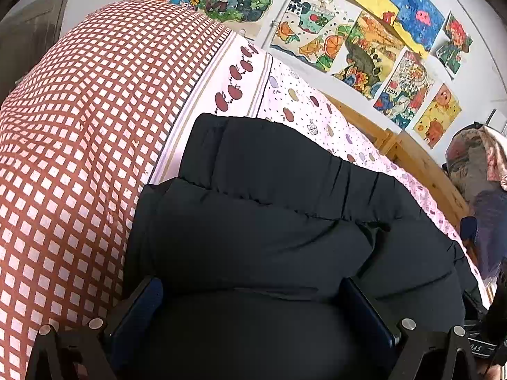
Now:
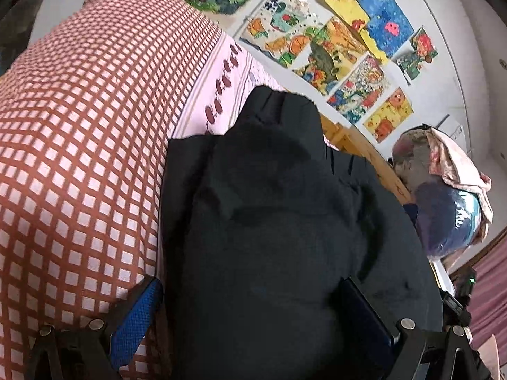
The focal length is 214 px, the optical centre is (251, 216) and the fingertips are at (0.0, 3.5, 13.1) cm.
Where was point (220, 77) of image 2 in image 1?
[225, 85]
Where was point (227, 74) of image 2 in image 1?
[237, 82]
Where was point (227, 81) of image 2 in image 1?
[235, 92]
